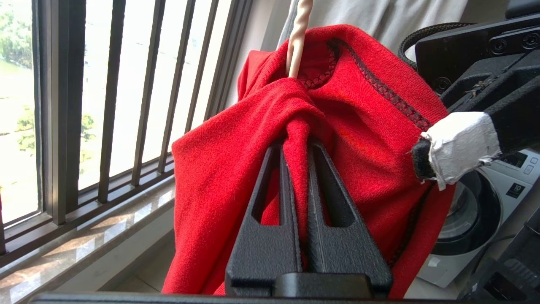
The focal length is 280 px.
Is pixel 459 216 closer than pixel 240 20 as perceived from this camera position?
No

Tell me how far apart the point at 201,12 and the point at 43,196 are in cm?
75.6

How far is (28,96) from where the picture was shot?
59.4cm

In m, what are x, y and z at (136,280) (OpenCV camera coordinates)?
(-0.501, 0.460, 1.008)

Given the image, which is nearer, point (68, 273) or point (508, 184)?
point (68, 273)

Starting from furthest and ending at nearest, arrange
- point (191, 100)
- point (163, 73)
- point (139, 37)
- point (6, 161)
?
point (191, 100) → point (163, 73) → point (139, 37) → point (6, 161)

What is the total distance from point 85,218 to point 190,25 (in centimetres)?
68.7

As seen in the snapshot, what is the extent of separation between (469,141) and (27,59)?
2.502 feet

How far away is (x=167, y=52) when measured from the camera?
0.897m

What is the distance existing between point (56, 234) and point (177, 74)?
59.6 centimetres

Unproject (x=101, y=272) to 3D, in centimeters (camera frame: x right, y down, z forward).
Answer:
(-52.3, 35.9, 83.7)

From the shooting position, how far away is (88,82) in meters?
0.687

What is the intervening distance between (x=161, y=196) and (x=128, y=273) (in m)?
0.301

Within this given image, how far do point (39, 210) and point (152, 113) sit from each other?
42.7 cm

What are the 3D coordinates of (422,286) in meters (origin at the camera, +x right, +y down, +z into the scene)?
(0.805, 0.694, 1.442)

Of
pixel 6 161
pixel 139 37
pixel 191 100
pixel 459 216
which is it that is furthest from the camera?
pixel 459 216

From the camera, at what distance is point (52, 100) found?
599 mm

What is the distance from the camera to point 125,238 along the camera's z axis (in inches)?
34.10

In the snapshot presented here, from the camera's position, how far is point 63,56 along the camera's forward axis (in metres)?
0.566

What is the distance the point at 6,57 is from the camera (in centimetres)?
52.5

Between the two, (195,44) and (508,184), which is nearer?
(195,44)

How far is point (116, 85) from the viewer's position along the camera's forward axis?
71.4cm

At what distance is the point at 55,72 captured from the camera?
57.4 cm
